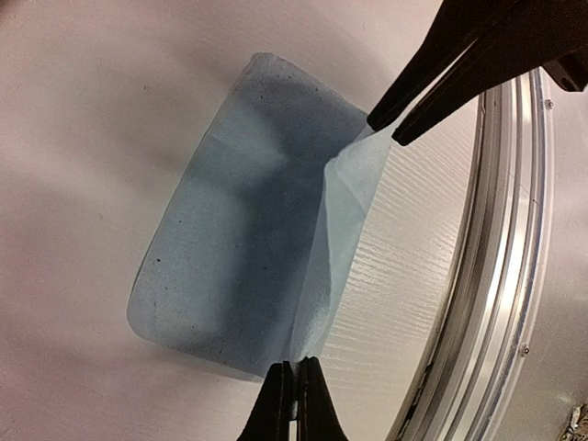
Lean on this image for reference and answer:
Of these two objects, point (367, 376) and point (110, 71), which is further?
point (367, 376)

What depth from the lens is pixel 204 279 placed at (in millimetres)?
123

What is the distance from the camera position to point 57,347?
0.098m

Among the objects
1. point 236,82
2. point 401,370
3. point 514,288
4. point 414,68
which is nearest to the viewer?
point 414,68

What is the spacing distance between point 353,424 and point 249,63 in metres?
0.194

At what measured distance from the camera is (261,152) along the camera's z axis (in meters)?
0.134

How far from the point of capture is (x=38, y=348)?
0.094m

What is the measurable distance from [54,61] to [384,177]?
0.566ft

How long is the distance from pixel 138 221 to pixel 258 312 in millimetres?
63

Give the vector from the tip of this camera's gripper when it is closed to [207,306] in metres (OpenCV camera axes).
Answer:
(-0.032, -0.015, 0.029)

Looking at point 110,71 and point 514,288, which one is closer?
point 110,71

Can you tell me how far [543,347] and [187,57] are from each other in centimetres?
35.7

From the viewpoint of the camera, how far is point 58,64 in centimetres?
10.3

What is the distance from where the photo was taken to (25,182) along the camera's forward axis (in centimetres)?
9.7

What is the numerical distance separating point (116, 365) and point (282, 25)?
0.585 feet

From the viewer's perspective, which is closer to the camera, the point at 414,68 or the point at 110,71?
the point at 414,68

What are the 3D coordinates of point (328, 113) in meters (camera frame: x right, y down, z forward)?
(0.021, -0.050, 0.148)

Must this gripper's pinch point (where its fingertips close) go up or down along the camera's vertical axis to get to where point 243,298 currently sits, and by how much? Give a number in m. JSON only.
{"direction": "up", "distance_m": 0.018}

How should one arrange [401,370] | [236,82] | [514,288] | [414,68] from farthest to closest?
1. [514,288]
2. [401,370]
3. [236,82]
4. [414,68]

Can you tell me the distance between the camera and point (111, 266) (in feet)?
0.359

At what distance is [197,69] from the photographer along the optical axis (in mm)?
126

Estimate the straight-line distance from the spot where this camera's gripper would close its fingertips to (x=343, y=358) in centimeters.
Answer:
6.1

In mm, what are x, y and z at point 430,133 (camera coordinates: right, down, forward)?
(89, -50, 175)

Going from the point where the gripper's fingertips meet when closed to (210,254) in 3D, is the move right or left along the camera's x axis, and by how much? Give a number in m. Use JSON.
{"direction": "left", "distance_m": 0.030}

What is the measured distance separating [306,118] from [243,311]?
0.093 meters

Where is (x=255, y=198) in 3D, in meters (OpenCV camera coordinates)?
(-0.012, -0.007, 0.132)

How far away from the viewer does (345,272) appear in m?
0.146
